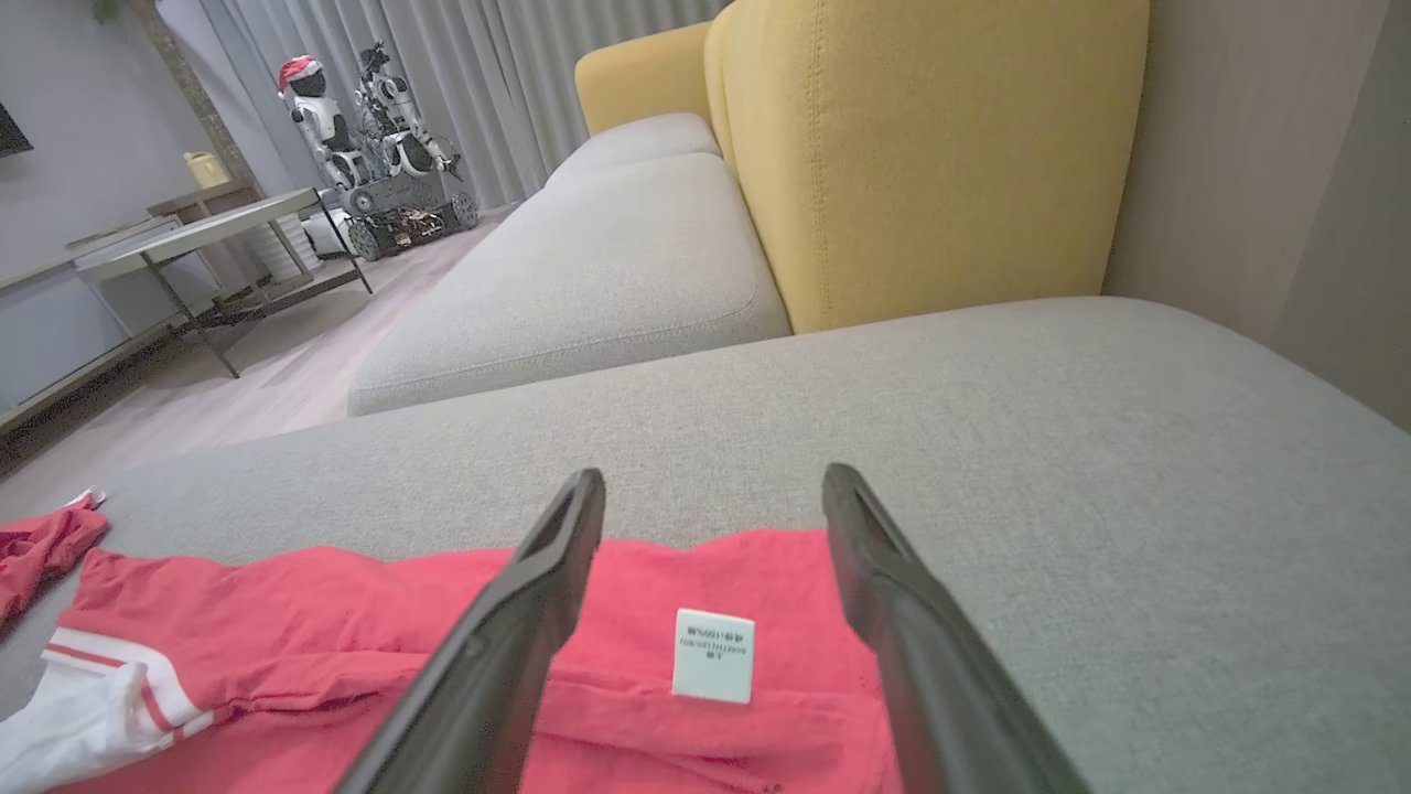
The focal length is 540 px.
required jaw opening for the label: 26 millimeters
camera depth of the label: 178 millimeters
